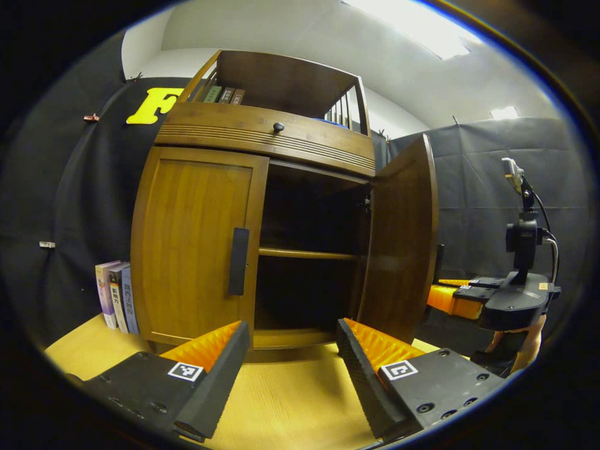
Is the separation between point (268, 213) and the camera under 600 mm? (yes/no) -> No.
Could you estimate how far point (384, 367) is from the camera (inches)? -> Somewhere near 2.6 in.
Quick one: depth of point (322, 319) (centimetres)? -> Close to 67.3 cm.
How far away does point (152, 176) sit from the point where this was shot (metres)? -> Maybe 0.329 m.
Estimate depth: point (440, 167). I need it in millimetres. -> Depth: 966 mm.
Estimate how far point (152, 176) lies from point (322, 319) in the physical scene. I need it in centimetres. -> I'd say 74.0 cm.
